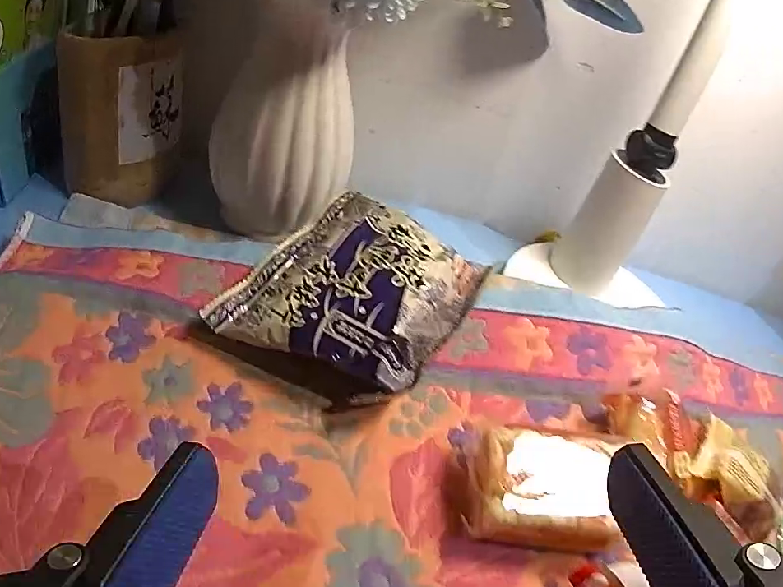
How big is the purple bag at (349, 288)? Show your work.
Physical size ≈ 10.3 cm
Edge pixels: (287, 382), (402, 211)
Apparent size = √((402 - 287)² + (382 - 211)²) = 206 px
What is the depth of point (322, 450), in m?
0.219
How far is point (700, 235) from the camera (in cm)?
41.1
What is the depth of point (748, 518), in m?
0.228
